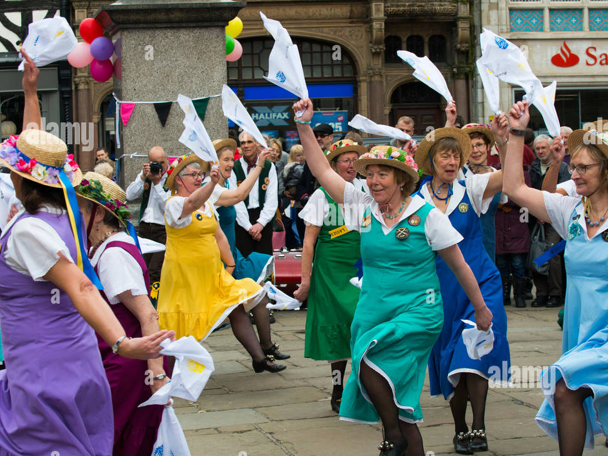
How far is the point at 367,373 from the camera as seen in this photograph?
473 centimetres

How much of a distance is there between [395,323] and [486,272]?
4.00 feet

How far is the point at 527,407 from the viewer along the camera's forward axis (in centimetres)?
673

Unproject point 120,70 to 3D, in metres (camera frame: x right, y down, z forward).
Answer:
(-1.82, -1.57, 9.58)

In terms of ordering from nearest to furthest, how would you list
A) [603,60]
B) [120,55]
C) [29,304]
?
[29,304] < [120,55] < [603,60]

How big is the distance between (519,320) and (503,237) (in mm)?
1438

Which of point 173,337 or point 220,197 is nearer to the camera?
point 173,337

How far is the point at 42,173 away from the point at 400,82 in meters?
20.1

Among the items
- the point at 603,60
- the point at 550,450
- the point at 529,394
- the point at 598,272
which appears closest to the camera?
the point at 598,272

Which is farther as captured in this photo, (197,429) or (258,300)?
(258,300)

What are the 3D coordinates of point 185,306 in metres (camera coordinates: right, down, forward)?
(-0.92, 0.61, 7.42)

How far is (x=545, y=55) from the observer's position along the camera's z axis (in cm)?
2354

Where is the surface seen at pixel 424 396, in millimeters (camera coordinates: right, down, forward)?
(934, 1305, 7313)

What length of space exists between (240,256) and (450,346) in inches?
160

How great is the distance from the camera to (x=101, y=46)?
32.6ft

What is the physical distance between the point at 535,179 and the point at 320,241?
5.24m

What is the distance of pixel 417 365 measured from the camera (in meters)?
4.83

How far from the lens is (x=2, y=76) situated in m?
23.5

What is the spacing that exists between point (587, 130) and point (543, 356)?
13.5 feet

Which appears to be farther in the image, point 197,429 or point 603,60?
point 603,60

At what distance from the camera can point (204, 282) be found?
746 centimetres

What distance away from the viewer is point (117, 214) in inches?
170

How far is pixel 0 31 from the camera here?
2380 centimetres
